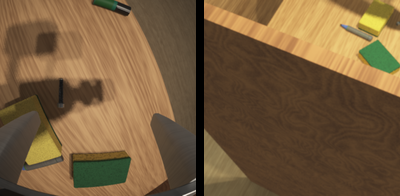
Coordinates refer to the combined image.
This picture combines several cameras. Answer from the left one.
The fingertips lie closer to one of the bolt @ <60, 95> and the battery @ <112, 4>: the bolt.
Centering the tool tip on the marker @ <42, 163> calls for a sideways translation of 10.1 cm left.
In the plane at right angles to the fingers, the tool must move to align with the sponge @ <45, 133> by 7.7 cm left and 7.0 cm down.
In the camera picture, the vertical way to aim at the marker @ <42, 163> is down.
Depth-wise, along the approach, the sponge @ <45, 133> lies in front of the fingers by 4.3 cm.
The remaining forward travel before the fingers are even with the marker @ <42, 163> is 2.7 cm.
